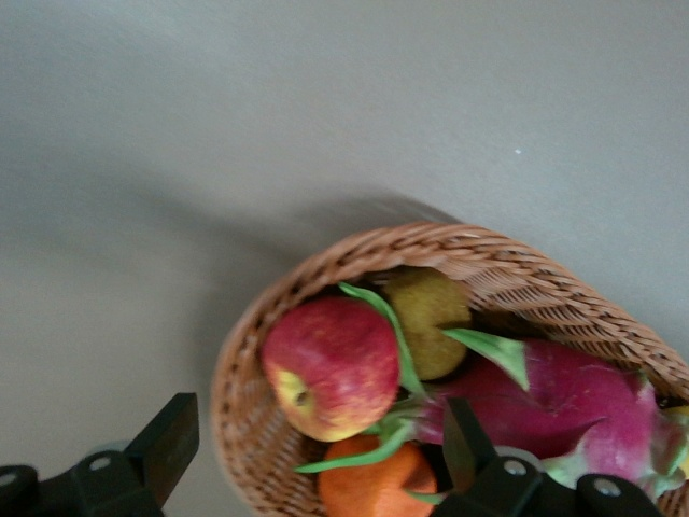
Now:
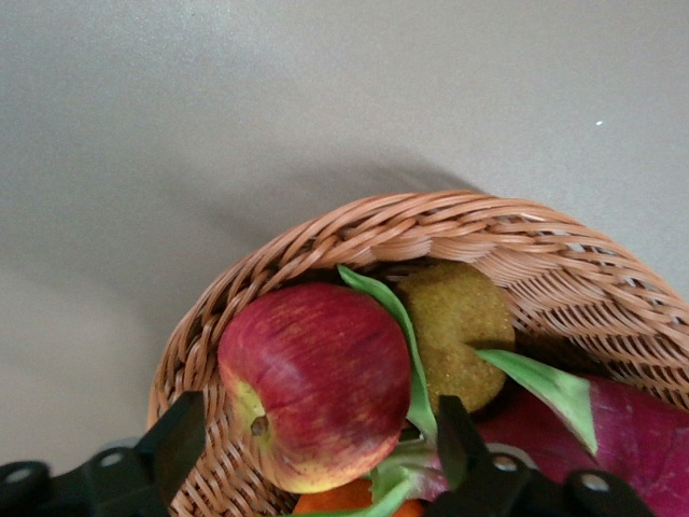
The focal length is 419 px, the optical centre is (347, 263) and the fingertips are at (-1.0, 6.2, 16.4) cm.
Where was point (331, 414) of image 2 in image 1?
[349, 384]
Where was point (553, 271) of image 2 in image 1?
[491, 269]
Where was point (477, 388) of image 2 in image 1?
[446, 356]
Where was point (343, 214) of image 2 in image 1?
[341, 248]
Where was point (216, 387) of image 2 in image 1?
[259, 379]
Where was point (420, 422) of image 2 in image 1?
[409, 386]
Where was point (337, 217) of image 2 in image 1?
[336, 250]
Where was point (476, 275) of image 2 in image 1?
[438, 276]
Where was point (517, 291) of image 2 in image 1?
[470, 282]
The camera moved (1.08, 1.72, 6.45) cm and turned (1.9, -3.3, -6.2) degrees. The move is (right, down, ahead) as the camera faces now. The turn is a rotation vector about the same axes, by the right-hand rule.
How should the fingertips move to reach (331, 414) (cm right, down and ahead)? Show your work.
In image 1: (349, 384)
Lens distortion: small
Without the rotation = (349, 384) rotated by (-1.9, 3.3, 6.2) degrees = (359, 400)
Parallax in x = 359 − 331 = 28 px
Pixels from centre = 359 − 347 = 12 px
Depth = (focal length × move right − pixels from centre × move ahead) ÷ parallax = (419 × 1.08 − 12 × 6.45) ÷ 28 = (452.52 − 77.4) ÷ 28 = 375.12 ÷ 28 = 13.4 cm
Right of the camera = (x − centre x) × depth ÷ focal length = (331 − 347) × 13.4 ÷ 419 = -0.5 cm
Down from the camera = (y − centre y) × depth ÷ focal length = (414 − 263) × 13.4 ÷ 419 = 4.8 cm
From the fingertips = (right, down, depth) − fingertips = (-0.5, 4.8, 13.4) − (-1.0, 6.2, 16.4) = (0.5, -1.4, -3.0) cm
Between the fingers? maybe
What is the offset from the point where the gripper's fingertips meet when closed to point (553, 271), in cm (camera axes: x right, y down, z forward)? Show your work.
In image 1: (491, 269)
Lens distortion: small
Without the rotation = (491, 269) rotated by (-1.9, 3.3, 6.2) degrees = (516, 300)
Parallax in x = 516 − 553 = -37 px
Pixels from centre = 516 − 347 = 169 px
Depth = (focal length × move right − pixels from centre × move ahead) ÷ parallax = (419 × 1.08 − 169 × 6.45) ÷ (-37) = (452.52 − 1090.05) ÷ (-37) = -637.53 ÷ (-37) = 17.2 cm
Right of the camera = (x − centre x) × depth ÷ focal length = (553 − 347) × 17.2 ÷ 419 = 8.5 cm
Down from the camera = (y − centre y) × depth ÷ focal length = (271 − 263) × 17.2 ÷ 419 = 0.3 cm
From the fingertips = (right, down, depth) − fingertips = (8.5, 0.3, 17.2) − (-1.0, 6.2, 16.4) = (9.5, -5.9, 0.8) cm
Between the fingers? no
